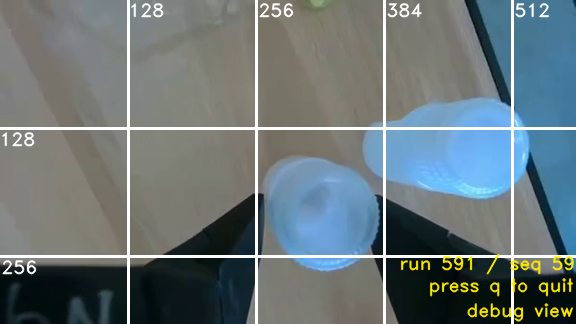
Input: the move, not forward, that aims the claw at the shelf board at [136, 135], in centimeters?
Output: left by 8.0cm and up by 1.9cm
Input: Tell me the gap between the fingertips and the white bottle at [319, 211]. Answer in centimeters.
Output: about 1.8cm
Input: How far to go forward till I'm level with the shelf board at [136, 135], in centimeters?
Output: about 3.2cm
